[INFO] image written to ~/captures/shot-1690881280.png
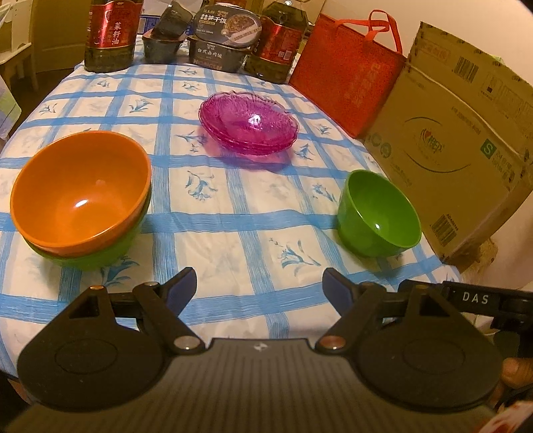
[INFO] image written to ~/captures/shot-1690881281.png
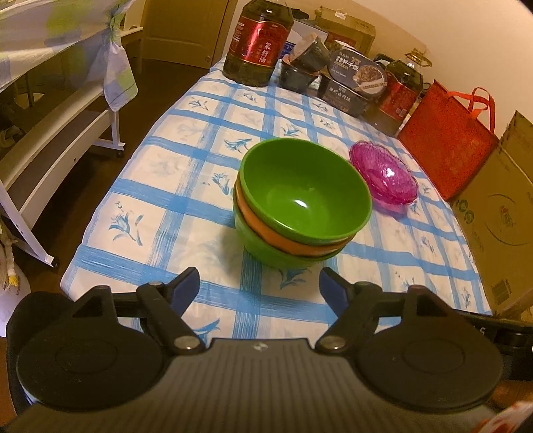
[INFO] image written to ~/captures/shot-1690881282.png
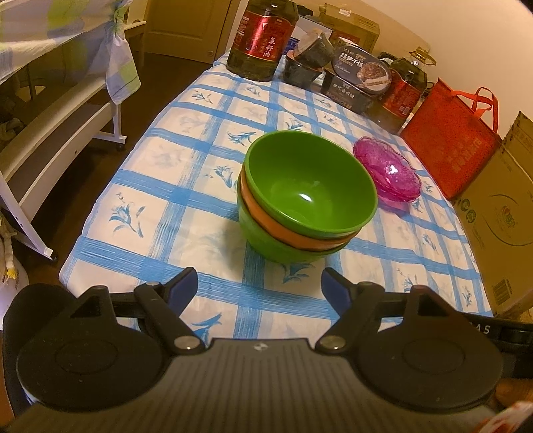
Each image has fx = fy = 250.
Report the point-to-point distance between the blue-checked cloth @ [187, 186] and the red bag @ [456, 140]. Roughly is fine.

780 mm

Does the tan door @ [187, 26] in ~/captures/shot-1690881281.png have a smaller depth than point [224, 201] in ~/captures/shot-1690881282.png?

nope

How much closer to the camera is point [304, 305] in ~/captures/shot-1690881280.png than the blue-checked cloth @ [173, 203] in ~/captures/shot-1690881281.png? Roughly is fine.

46 mm

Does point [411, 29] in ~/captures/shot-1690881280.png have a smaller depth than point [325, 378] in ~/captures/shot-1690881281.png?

nope

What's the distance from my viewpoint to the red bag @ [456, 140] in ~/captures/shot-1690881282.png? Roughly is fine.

574 mm

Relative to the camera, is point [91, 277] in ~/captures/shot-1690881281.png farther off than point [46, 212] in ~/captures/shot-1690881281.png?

nope

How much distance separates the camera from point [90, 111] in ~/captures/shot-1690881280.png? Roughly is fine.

377 mm

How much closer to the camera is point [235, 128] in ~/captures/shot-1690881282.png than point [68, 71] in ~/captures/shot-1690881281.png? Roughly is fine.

211 mm

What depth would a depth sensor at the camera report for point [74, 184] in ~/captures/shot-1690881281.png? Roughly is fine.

805 mm

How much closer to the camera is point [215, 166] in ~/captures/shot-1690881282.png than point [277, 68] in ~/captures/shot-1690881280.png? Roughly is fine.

322 mm

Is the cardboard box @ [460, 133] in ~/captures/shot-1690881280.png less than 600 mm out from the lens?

yep

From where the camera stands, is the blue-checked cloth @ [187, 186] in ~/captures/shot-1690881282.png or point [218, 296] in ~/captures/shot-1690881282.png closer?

point [218, 296] in ~/captures/shot-1690881282.png

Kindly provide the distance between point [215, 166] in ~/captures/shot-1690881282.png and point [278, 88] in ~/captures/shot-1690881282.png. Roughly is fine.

428 mm

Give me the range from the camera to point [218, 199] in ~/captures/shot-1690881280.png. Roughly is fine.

341 mm

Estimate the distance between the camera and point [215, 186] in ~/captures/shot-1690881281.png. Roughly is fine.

366 mm

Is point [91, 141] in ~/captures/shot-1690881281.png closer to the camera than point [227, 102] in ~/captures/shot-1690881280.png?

nope

